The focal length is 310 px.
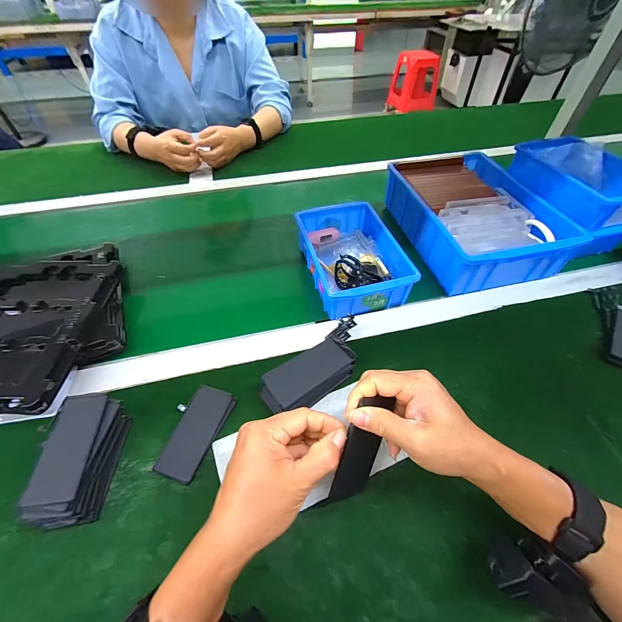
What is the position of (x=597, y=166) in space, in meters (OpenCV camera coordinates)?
(0.479, -0.241, 0.504)

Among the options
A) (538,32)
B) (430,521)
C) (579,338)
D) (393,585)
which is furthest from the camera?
(538,32)

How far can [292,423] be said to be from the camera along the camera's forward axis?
242 millimetres

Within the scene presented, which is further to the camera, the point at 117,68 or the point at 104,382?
the point at 117,68

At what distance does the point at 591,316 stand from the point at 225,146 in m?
0.77

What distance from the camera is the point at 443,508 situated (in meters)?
0.29

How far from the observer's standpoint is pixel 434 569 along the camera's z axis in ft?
0.86

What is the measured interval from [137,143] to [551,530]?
0.96m

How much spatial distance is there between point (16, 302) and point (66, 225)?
307 millimetres

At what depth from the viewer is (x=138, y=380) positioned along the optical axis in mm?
389

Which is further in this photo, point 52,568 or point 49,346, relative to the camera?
point 49,346

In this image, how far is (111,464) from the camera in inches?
12.48

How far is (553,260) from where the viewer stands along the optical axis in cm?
44.9

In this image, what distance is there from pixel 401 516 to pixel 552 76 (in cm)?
153.0

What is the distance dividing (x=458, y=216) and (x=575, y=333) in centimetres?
23.3

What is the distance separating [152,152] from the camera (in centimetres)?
70.7

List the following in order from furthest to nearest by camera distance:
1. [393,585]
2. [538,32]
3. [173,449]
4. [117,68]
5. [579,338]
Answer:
[538,32] → [117,68] → [579,338] → [173,449] → [393,585]

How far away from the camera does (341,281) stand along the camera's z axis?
47.5 centimetres

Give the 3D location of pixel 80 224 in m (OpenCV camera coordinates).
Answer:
(-0.478, -0.178, 0.646)

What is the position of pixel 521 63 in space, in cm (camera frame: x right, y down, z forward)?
(80.4, -94.1, 115.8)

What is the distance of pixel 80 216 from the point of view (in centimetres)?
65.1

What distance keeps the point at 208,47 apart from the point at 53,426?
0.93 metres

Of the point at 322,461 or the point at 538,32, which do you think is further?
the point at 538,32
